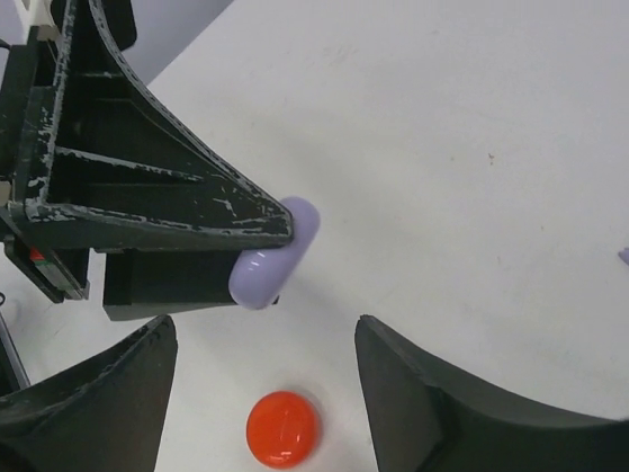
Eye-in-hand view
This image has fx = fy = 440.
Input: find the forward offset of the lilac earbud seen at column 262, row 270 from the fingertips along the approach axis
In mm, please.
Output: Estimated 18 mm.
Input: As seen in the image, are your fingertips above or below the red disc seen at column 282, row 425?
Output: The fingertips appear above the red disc seen at column 282, row 425 in the image.
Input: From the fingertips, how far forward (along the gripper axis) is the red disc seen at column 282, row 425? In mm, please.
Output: 21 mm more.
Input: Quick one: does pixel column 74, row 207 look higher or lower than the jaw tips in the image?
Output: Pixel column 74, row 207 is higher in the image.
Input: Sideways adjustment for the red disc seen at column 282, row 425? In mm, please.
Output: That's 9 mm right.
